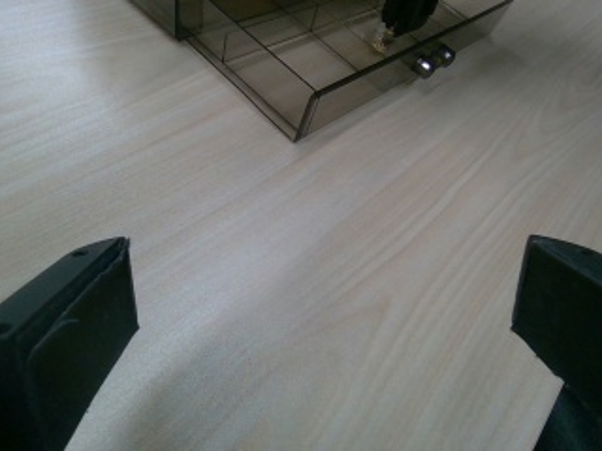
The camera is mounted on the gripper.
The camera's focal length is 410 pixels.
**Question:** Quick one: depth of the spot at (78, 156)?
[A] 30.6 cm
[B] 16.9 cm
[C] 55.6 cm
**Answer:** [B]

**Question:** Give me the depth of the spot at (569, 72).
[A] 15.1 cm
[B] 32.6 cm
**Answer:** [B]

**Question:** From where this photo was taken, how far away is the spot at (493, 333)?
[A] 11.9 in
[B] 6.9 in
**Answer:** [B]

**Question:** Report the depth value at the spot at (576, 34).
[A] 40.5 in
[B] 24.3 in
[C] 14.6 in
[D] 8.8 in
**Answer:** [C]

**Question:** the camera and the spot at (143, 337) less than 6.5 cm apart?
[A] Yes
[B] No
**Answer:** [B]

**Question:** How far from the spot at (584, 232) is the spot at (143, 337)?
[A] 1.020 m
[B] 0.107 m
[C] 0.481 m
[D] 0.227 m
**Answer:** [D]

